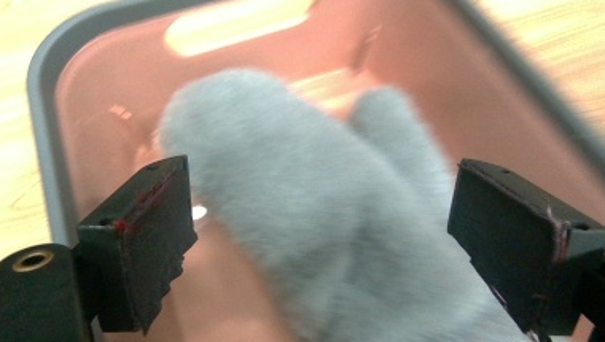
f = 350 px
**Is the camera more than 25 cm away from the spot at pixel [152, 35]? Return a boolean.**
False

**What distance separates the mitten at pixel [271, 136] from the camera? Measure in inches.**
6.0

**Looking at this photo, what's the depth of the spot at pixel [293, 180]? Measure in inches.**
5.8

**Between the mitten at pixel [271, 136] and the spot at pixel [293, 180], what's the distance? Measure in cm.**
2.3

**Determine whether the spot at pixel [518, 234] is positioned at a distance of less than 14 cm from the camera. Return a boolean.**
True

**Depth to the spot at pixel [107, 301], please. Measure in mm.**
64

